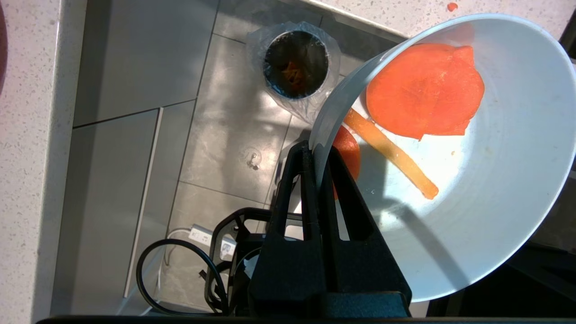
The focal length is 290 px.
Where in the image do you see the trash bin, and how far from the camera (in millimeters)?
(296, 63), 926 millimeters

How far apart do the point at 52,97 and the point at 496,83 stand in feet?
1.34

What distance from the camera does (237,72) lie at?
1109mm

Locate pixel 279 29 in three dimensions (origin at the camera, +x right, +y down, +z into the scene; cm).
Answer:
(-2.7, -39.1, 83.4)

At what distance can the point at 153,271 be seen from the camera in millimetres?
1147

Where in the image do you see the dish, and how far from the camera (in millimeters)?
[495, 188], 159 millimeters

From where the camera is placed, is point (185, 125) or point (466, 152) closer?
point (466, 152)

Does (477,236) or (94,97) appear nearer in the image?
(477,236)

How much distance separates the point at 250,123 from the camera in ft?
3.83

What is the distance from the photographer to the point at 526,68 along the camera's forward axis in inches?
4.75

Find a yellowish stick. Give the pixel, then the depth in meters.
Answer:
(391, 153), 0.158 meters

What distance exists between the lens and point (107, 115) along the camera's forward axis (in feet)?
1.57

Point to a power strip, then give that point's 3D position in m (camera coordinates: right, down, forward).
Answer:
(197,234), at (-0.393, 0.293, 1.266)

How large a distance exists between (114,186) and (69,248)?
14.1 cm

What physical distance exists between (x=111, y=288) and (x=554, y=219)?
171.4cm

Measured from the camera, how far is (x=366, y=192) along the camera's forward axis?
176mm

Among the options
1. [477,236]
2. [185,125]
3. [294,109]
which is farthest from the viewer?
[185,125]

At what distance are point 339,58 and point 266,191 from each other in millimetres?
619

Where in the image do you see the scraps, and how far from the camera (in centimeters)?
[423, 96], 12.7 centimeters

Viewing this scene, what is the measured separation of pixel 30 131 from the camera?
13.06 inches

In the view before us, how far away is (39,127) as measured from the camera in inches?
13.04

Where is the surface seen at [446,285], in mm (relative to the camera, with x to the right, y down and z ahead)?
(83, 63, 155)
